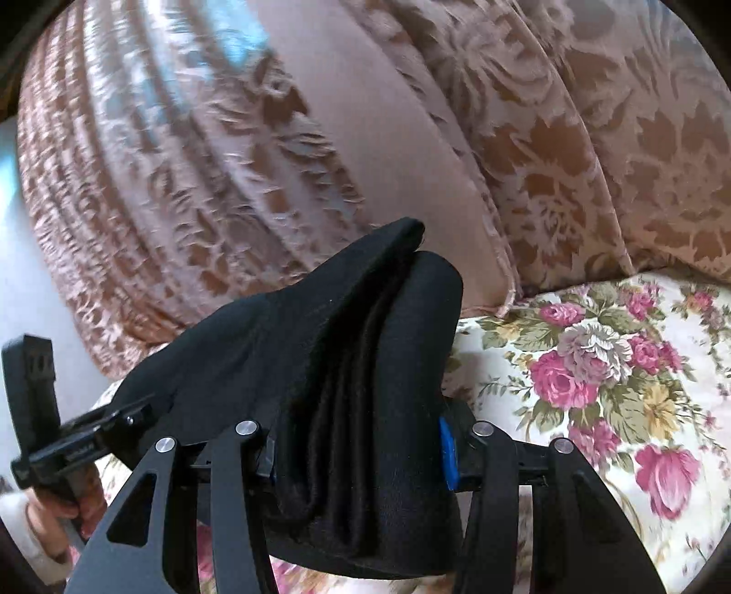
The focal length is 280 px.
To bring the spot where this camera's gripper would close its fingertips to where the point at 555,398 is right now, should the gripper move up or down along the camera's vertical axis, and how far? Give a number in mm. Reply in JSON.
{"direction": "down", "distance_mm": 38}

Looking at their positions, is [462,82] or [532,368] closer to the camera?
[462,82]

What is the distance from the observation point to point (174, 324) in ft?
1.678

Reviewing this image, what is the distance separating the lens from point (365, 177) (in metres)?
0.240

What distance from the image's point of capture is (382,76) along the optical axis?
0.160 metres

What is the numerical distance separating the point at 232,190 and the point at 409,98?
0.865 feet

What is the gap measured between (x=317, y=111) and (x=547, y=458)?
0.277 metres

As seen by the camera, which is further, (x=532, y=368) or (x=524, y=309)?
(x=524, y=309)

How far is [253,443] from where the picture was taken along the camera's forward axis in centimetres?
7.4

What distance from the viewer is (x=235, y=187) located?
12.91 inches

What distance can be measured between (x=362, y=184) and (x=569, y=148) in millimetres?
203

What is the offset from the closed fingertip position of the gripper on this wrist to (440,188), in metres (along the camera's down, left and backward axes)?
(-0.134, -0.061, -0.087)

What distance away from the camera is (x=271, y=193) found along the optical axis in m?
0.273

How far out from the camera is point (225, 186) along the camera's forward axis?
319 mm

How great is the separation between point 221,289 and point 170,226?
0.441 ft

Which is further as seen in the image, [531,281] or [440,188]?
[531,281]

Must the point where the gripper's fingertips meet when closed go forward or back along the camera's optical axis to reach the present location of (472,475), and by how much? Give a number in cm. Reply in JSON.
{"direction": "back", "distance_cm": 6.7}

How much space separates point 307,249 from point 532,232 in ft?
0.809

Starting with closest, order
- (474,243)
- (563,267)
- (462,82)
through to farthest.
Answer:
(462,82), (474,243), (563,267)

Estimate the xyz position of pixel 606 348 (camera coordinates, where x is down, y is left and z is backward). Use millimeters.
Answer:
(39, -219, -185)

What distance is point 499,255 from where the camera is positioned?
0.242 m

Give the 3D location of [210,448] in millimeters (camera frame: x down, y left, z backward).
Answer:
(42, 46, -66)

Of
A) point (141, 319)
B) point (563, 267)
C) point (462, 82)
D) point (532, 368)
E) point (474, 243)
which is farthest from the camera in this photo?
point (141, 319)

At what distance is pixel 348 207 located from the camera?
33.7 cm

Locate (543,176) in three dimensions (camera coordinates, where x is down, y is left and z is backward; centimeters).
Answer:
(-12.2, -16.8, -20.8)

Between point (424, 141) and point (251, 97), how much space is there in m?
0.218

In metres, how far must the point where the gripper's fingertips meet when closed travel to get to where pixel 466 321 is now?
0.205
